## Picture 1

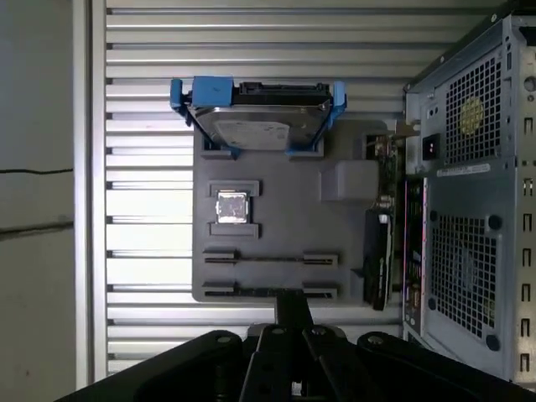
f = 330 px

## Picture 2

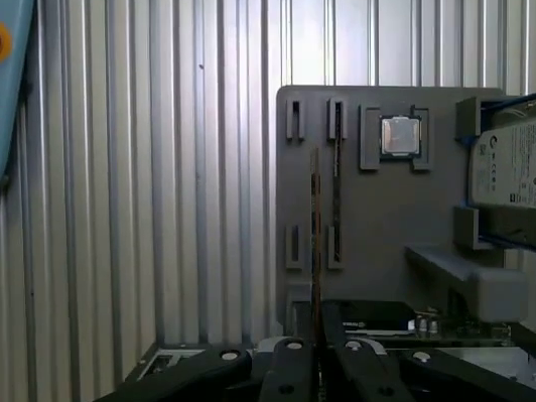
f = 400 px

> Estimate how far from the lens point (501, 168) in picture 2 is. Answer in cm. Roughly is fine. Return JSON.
{"answer_cm": 29}
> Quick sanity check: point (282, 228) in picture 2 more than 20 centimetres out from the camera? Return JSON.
{"answer": true}
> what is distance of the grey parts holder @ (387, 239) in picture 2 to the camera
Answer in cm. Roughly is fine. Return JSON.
{"answer_cm": 35}
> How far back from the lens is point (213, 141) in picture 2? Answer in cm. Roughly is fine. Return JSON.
{"answer_cm": 36}
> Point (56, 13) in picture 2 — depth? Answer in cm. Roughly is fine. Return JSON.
{"answer_cm": 36}
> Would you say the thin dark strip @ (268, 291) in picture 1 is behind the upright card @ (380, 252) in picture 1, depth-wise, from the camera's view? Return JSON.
{"answer": true}
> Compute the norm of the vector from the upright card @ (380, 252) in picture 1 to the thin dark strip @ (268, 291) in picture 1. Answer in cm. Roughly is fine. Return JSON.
{"answer_cm": 13}
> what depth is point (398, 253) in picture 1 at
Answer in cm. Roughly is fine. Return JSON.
{"answer_cm": 37}
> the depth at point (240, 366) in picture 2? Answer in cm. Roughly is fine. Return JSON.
{"answer_cm": 11}
